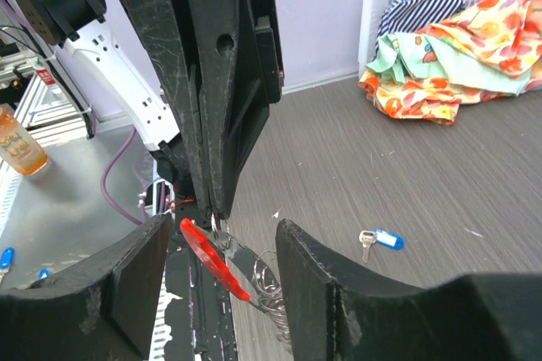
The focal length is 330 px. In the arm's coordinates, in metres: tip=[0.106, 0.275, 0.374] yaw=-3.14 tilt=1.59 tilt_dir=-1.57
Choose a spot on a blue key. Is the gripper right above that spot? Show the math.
Blue key: at (389, 240)
Spot straight below the gripper: below the image
Offset right in the image ≈ 0.188 m
Offset up in the image ≈ 0.172 m
Image right, in the arm's axes = (cos(yaw), sin(yaw)) = (cos(-3.14), sin(-3.14)) = (-1.000, -0.002)
Image up, in the arm's axes = (-sin(yaw), cos(yaw)) = (0.002, -1.000)
Move = offset right × image right + offset up × image up = 0.188 × (-1.000, -0.002) + 0.172 × (0.002, -1.000) = (-0.188, -0.172) m
New position = tip + move = (0.106, 0.275) + (-0.188, -0.172) = (-0.082, 0.103) m
Distance to move = √((-0.188)² + (-0.172)²) = 0.255 m
Lined up (within 0.02 m)? 0.255 ≥ 0.02, so no
